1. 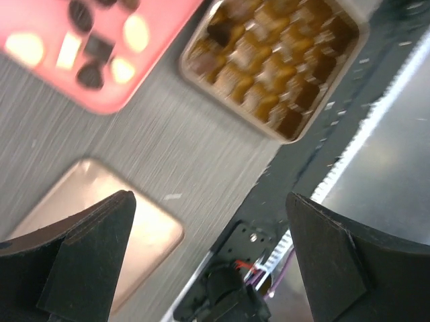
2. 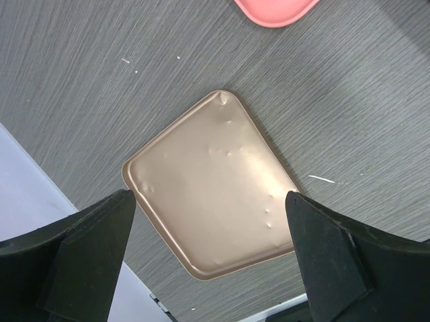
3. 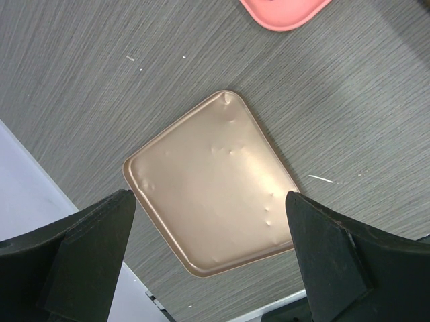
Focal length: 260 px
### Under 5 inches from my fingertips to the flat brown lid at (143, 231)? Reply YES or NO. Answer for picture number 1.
NO

